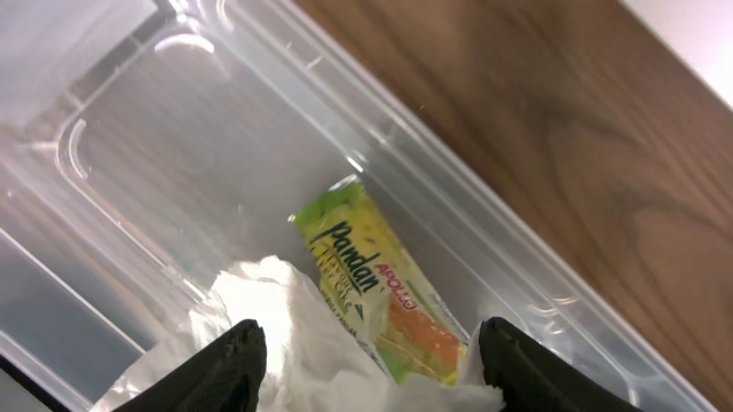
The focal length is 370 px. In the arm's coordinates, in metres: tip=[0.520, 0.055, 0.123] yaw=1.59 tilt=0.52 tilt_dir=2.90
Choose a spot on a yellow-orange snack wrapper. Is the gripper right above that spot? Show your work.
Yellow-orange snack wrapper: at (384, 291)
Where the gripper would land: (340, 283)
Gap right in the image: about 0.022 m
Gap up in the image: about -0.003 m
Image right, in the arm's axes = (cos(yaw), sin(yaw)) = (cos(1.59), sin(1.59)) = (-0.019, 1.000)
Image up, in the arm's axes = (-sin(yaw), cos(yaw)) = (-1.000, -0.019)
Move = gap right * image right + gap up * image up = 0.022 * (-0.019, 1.000) + (-0.003) * (-1.000, -0.019) = (0.003, 0.022) m
New position = tip + move = (0.520, 0.055) + (0.003, 0.022) = (0.523, 0.077) m
Length of the move = sqrt(0.003^2 + 0.022^2) = 0.022 m
Lined up (within 0.02 m)? 0.022 >= 0.02, so no
